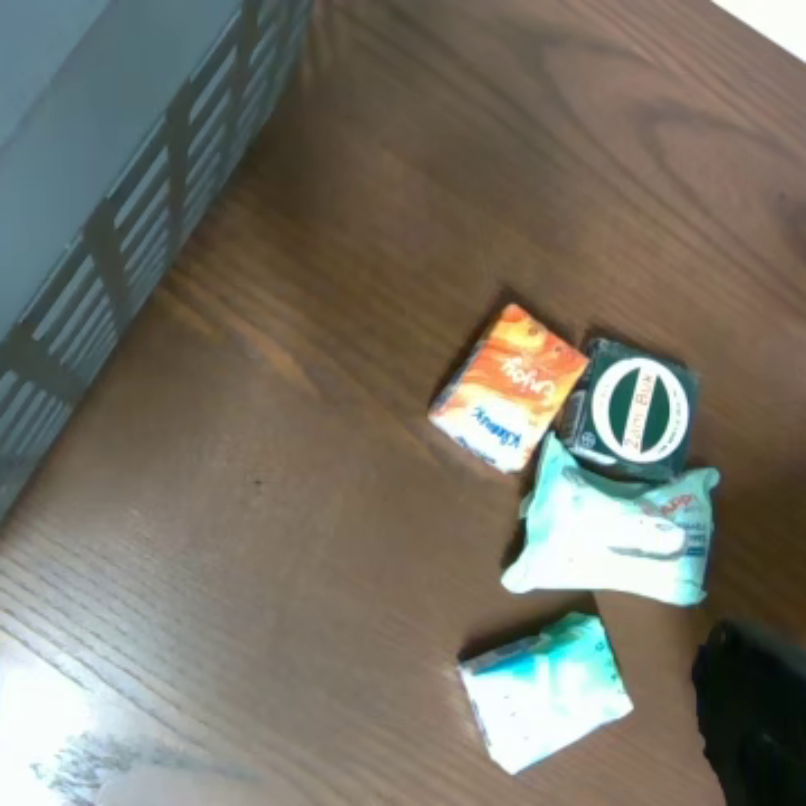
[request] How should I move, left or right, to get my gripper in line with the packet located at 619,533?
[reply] Right
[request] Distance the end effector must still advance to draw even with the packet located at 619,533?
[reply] About 22.9 centimeters
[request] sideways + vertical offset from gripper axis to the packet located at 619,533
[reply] 14.1 centimeters to the right, 14.7 centimeters down
